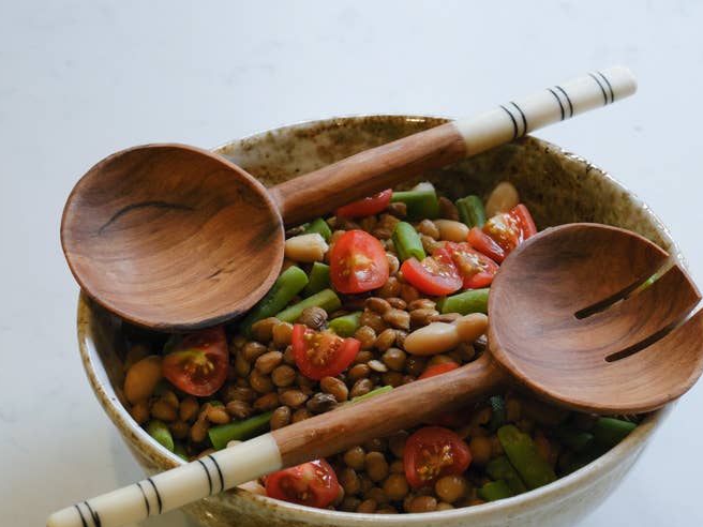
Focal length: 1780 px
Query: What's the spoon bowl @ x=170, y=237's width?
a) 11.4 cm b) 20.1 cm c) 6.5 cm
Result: c)
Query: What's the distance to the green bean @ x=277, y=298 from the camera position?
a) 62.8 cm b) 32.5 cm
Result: a)
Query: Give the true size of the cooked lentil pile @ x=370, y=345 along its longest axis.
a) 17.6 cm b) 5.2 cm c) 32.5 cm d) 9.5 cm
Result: a)
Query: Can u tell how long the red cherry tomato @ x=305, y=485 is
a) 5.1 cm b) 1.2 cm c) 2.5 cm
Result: c)
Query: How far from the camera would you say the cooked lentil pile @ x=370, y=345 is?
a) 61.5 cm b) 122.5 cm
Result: a)
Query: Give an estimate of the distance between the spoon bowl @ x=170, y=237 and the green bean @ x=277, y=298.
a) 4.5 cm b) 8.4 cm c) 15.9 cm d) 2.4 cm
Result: a)
